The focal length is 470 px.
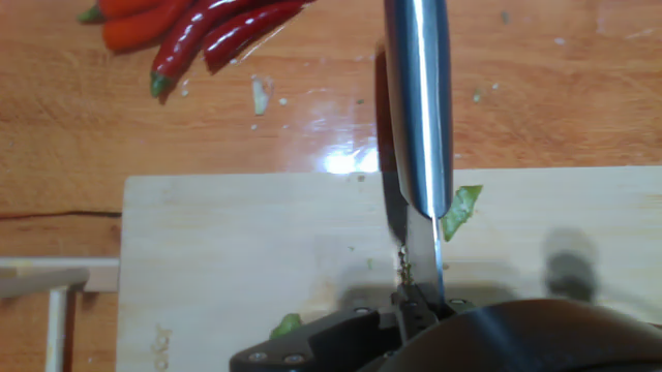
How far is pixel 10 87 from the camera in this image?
11.91 inches

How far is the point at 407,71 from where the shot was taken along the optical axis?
0.551 feet

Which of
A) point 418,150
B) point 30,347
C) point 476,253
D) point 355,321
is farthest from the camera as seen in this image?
point 30,347

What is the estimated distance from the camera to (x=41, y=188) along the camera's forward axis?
0.295 meters

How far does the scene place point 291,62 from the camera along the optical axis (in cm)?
29.6

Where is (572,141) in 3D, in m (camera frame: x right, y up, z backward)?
(0.141, 0.028, -0.283)

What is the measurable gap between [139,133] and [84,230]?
69 millimetres

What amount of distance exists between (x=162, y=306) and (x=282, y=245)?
0.249ft

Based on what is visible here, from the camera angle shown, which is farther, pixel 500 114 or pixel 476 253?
pixel 500 114

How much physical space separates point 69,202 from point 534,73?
0.298m

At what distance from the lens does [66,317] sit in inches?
10.94

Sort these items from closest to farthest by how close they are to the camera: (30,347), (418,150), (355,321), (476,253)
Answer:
(355,321)
(418,150)
(476,253)
(30,347)

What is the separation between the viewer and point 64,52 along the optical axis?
30.3cm

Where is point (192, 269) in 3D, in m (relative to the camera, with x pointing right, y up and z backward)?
(-0.082, -0.046, -0.267)

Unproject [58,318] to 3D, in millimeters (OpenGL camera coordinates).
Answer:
(-161, -76, -271)

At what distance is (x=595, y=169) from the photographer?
0.262m

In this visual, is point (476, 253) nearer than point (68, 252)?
Yes

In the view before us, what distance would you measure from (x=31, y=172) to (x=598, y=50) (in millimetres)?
360

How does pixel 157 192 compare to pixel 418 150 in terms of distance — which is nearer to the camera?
pixel 418 150

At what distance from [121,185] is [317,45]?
0.150 meters

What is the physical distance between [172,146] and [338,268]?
0.130 m

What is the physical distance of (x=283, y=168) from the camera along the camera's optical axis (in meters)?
0.288

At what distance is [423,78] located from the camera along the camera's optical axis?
16.6 centimetres
